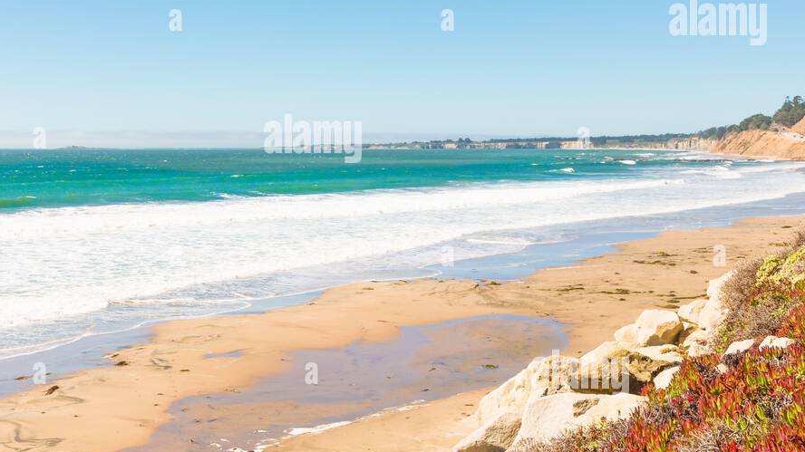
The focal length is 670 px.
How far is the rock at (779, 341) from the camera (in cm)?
614.1
